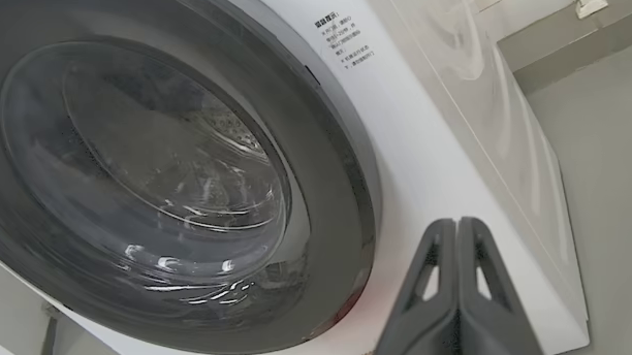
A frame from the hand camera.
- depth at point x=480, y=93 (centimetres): 54.5
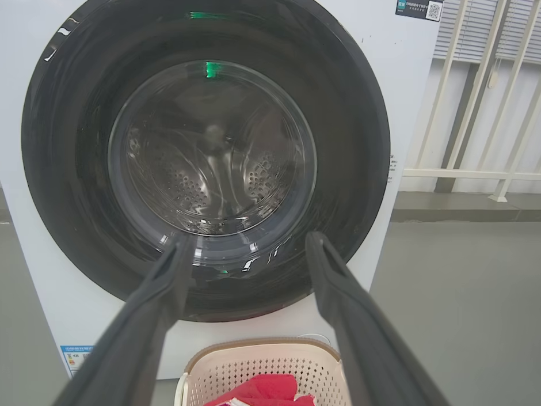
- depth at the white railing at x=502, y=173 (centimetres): 160.3
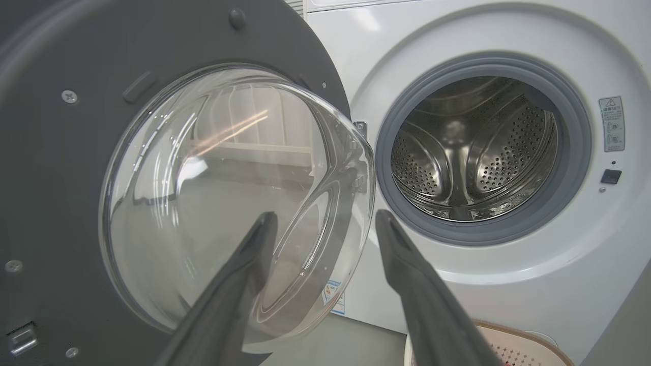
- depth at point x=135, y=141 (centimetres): 16.6
